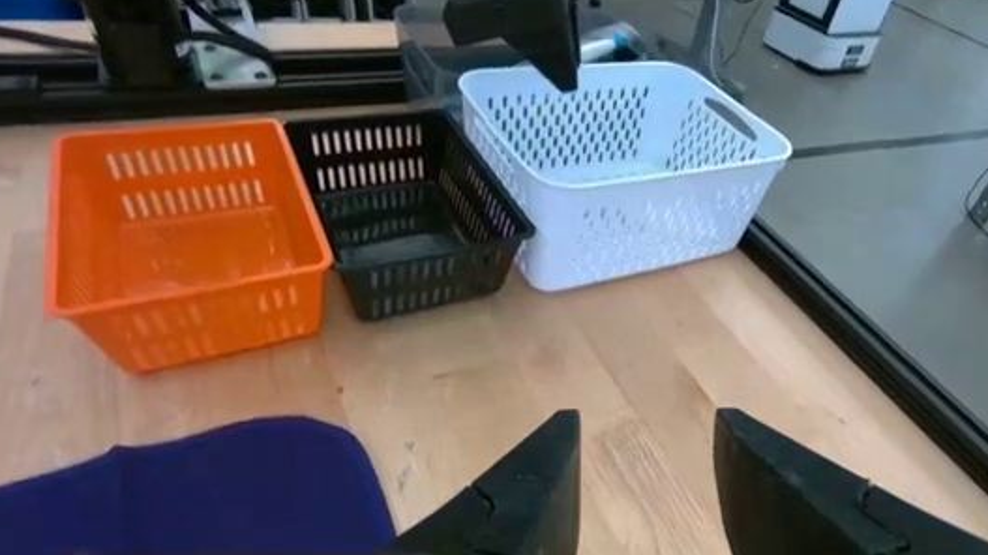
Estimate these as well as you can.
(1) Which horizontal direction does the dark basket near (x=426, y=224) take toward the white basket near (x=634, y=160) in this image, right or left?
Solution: Right
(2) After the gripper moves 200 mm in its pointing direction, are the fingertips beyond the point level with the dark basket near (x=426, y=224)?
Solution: No
